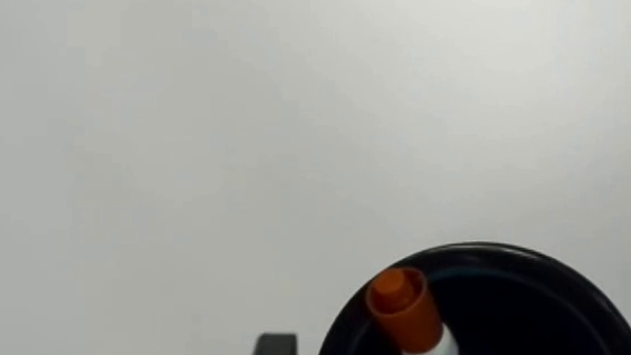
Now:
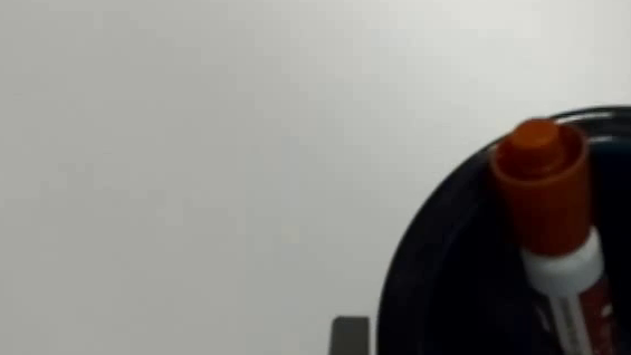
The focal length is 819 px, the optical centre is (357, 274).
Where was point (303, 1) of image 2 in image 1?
[318, 120]
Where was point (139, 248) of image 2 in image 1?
[195, 313]
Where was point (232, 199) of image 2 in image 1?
[266, 274]
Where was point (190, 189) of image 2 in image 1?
[234, 267]
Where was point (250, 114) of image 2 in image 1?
[279, 209]
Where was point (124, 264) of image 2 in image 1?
[184, 325]
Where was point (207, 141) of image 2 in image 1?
[246, 230]
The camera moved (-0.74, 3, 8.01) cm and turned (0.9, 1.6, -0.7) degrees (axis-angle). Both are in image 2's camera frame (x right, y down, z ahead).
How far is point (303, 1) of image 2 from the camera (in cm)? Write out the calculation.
Match in image 1: (318, 120)
Lens distortion: small
With the camera's turn undone = (318, 120) rotated by (-0.9, -1.6, 0.7) degrees = (297, 132)
Shift in y = 132 - 1 = 131 px
Pixels from centre = 132 - 274 = -142 px
Depth = (focal length * move down - pixels from centre * move ahead) / shift = (819 * 3 - (-142) * 8.01) / 131 = (2457 - (-1137.42)) / 131 = 3594.42 / 131 = 27.4 cm
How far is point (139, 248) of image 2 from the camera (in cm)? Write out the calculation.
Match in image 1: (195, 313)
Lens distortion: small
With the camera's turn undone = (195, 313) rotated by (-0.9, -1.6, 0.7) degrees = (170, 324)
Shift in y = 324 - 248 = 76 px
Pixels from centre = 324 - 274 = 50 px
Depth = (focal length * move down - pixels from centre * move ahead) / shift = (819 * 3 - 50 * 8.01) / 76 = (2457 - 400.5) / 76 = 2056.5 / 76 = 27.1 cm
